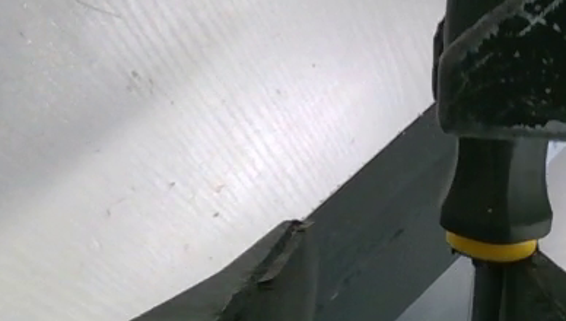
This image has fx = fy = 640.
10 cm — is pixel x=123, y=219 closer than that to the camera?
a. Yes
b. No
b
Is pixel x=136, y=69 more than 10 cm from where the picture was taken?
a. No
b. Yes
b
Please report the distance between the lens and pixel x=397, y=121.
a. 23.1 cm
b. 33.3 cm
b
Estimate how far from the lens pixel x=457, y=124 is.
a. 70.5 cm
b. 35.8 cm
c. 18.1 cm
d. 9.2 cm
d
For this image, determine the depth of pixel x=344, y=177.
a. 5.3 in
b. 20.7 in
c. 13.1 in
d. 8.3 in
c
